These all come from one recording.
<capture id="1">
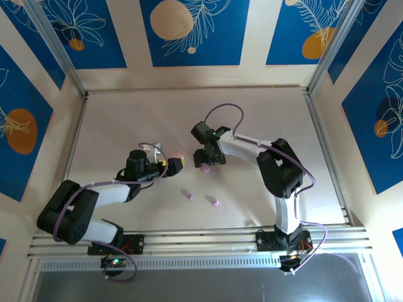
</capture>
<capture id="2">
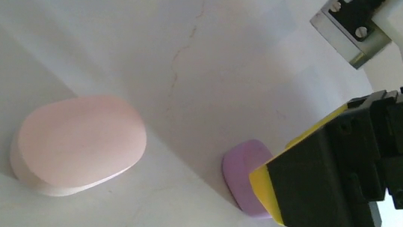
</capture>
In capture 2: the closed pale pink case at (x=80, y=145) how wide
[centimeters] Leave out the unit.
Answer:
4.1
